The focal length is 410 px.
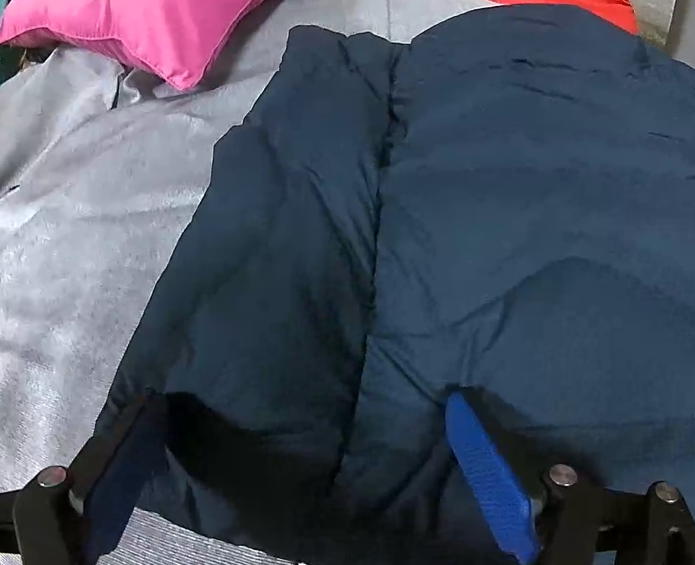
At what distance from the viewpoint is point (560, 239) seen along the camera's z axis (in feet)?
0.386

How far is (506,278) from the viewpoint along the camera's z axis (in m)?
0.118

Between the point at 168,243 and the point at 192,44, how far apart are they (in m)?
0.203

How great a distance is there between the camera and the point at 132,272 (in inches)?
7.64

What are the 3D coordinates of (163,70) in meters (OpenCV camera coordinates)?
(-0.152, -0.182, 0.286)

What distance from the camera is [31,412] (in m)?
0.140

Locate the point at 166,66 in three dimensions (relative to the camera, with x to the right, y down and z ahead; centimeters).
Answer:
(-14.9, -18.5, 28.4)

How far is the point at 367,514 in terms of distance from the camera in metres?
0.099

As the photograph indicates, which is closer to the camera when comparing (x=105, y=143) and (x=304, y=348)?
(x=304, y=348)

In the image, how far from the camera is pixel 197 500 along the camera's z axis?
0.103 metres

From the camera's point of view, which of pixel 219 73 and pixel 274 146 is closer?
pixel 274 146

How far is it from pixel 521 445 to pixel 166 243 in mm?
196

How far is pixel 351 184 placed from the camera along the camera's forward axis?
0.480 ft

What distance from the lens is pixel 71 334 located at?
169 mm

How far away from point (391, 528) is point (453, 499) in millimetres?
19

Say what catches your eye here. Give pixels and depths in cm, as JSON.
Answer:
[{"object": "large navy garment", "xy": [535, 200], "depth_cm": 12.6}]

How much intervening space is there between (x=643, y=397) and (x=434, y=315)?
72 mm

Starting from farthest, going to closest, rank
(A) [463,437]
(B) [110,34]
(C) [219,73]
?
(C) [219,73] > (B) [110,34] > (A) [463,437]
